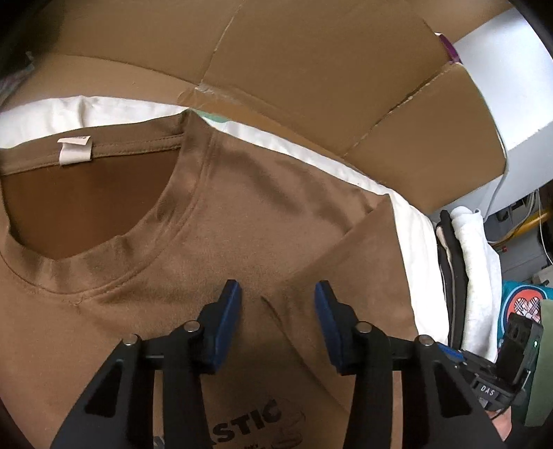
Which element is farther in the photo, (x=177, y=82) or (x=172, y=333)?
(x=177, y=82)

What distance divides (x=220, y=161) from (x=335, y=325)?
0.12 metres

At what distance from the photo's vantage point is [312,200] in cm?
17.0

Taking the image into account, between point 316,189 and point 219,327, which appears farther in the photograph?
point 316,189

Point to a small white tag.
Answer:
(75,149)

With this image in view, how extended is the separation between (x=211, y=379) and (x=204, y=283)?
53 millimetres

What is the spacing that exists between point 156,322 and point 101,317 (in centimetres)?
3.0

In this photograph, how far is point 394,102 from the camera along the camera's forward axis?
191 millimetres

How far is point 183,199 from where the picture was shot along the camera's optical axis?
4.62 inches

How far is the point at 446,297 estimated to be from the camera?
0.809 feet

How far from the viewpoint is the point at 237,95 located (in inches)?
8.34

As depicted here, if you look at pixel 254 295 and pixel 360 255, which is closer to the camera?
pixel 254 295

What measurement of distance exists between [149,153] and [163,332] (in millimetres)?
105

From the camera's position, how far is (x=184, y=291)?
99 millimetres

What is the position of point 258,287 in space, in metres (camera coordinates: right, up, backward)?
(-0.011, -0.036, -0.121)

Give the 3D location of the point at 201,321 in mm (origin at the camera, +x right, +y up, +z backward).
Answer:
(-31, -40, -78)

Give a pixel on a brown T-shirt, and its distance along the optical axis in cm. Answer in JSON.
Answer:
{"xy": [262, 214], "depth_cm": 14.3}

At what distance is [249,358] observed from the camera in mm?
102

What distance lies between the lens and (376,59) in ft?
0.51
